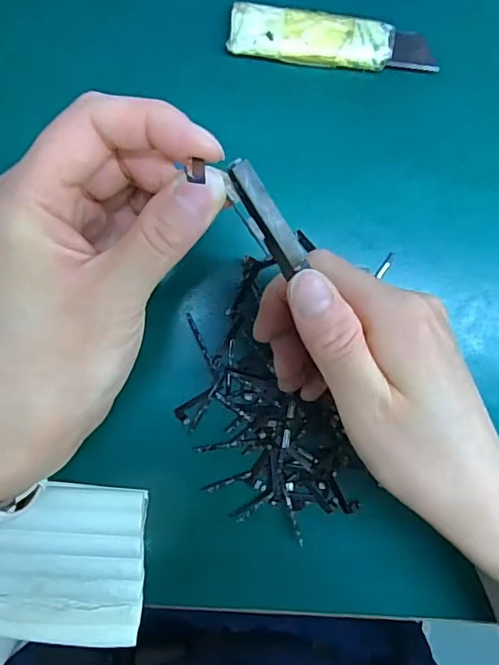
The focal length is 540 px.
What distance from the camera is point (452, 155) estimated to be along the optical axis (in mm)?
288

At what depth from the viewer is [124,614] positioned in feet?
0.883

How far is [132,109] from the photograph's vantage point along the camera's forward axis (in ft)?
0.547

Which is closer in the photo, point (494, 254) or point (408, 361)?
point (408, 361)

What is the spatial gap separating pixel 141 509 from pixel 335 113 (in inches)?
9.02

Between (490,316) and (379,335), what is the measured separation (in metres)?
0.133

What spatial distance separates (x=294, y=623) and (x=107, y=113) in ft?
1.108

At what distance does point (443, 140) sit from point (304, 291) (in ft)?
0.513

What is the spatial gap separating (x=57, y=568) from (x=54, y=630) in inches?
1.25

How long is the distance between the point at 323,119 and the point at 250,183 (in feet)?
0.427

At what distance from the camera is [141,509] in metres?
0.272

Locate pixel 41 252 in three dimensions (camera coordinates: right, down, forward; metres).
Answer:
(-0.066, -0.026, 0.174)

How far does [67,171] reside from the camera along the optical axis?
0.171 metres

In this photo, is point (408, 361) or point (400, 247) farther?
point (400, 247)

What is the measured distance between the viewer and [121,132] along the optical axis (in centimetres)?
17.0

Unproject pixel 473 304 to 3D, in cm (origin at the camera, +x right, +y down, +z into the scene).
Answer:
(12.4, -1.5, 29.3)

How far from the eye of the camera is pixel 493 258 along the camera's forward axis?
0.293 metres

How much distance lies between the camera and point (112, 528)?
0.888 ft

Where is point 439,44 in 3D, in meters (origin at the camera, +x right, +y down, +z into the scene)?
(0.099, -0.151, 0.283)

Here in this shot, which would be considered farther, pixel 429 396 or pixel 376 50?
pixel 376 50

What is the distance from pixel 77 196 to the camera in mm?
183
